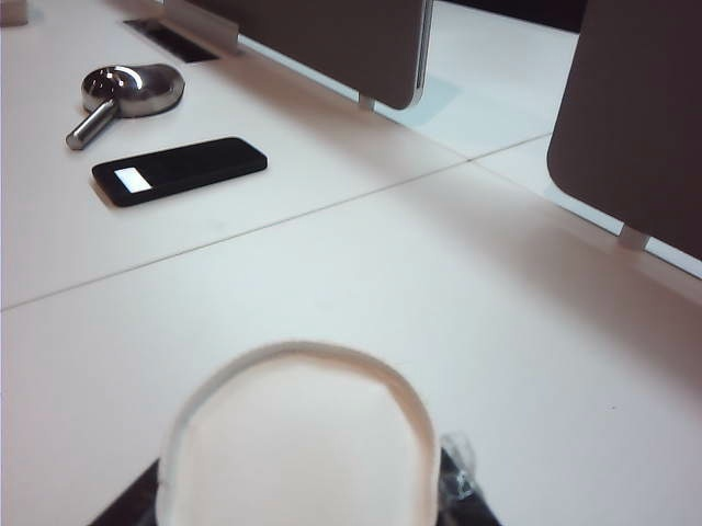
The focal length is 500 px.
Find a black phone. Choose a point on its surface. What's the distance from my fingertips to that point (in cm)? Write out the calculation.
Where the fingertips would meet: pixel (310, 455), depth ≈ 9.6 cm
Black phone: pixel (135, 180), depth ≈ 49.1 cm
Ahead = object depth - fingertip depth = 49.1 - 9.6 = 39.5 cm
Right of the fingertips ≈ -20.9 cm
Down from the fingertips ≈ -11.7 cm
Distance = √(ahead² + right² + down²) = √(39.5² + (-20.9)² + (-11.7)²) = 46.2 cm
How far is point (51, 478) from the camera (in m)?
0.258
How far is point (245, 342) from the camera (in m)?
0.341
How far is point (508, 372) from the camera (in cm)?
33.1
